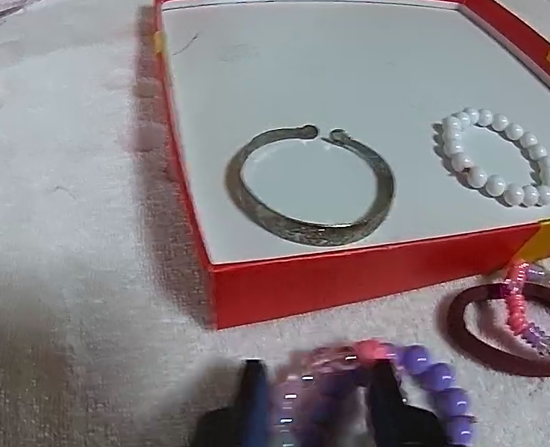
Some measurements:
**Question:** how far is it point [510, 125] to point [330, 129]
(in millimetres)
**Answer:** 101 millimetres

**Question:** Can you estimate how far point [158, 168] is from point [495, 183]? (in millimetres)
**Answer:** 149 millimetres

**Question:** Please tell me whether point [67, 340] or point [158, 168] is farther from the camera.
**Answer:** Point [158, 168]

